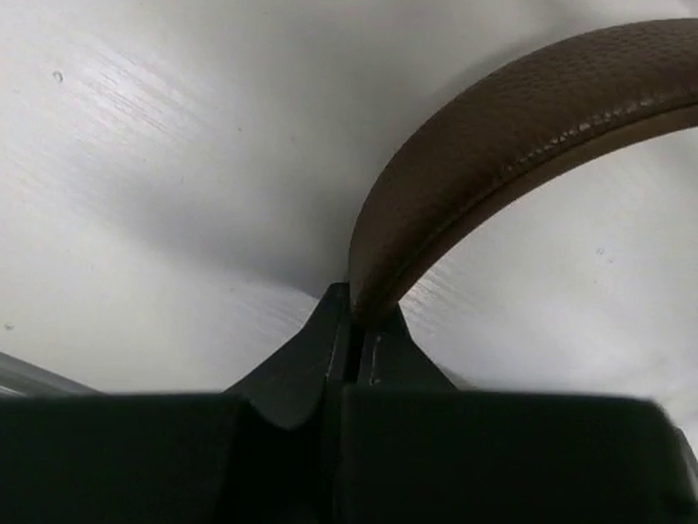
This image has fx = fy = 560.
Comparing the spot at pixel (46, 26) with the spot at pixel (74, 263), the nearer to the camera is the spot at pixel (46, 26).
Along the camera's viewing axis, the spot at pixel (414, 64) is 11.8cm out.
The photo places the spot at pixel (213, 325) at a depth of 15.4cm.
